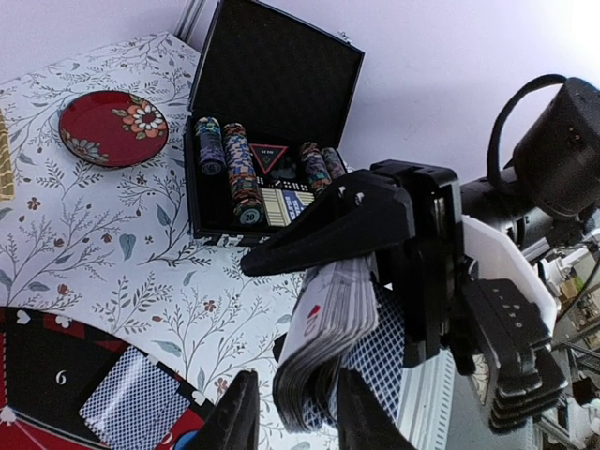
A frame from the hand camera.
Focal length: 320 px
Where along the depth axis is the spot at 466,367, counting from the camera? -> 99 mm from the camera.
Where along the depth axis is the spot at 155,69, counting from the camera? -> 508 mm from the camera.
Where along the depth axis is the spot at 226,95, counting from the camera? -> 459 mm from the camera.
